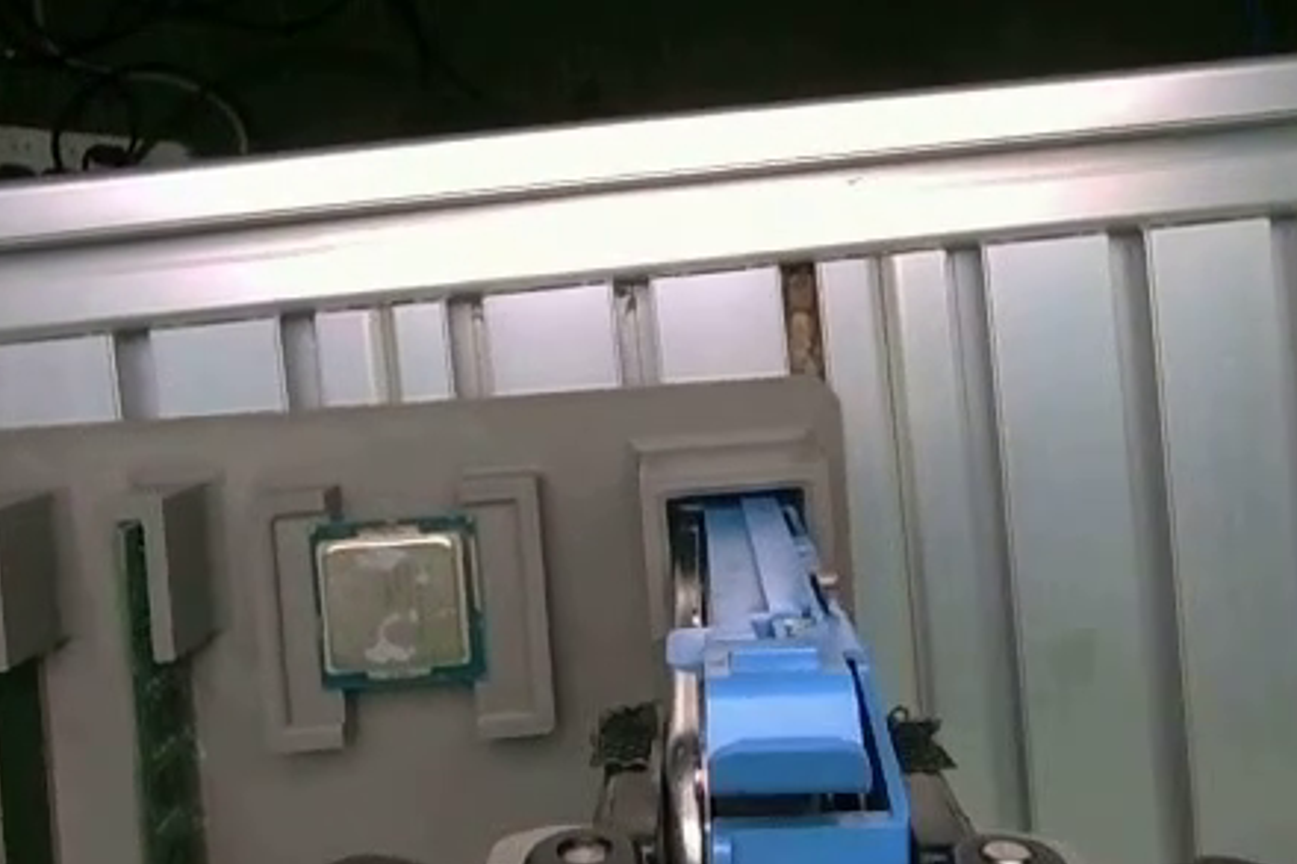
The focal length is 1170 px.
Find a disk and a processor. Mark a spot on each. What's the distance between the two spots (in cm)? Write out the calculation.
Disk: at (756, 549), depth ≈ 20.4 cm
Processor: at (396, 603), depth ≈ 25.7 cm
Offset across the image ≈ 8.0 cm
Depth offset = 25.7 - 20.4 = 5.3 cm
Total distance = sqrt(offset across the image^2 + depth offset^2) = sqrt(8.0^2 + 5.3^2) = 9.6 cm
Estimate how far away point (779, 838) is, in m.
0.121
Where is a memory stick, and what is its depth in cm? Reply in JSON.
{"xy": [169, 738], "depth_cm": 25.5}
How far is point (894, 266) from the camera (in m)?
0.279
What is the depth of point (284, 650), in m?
0.261
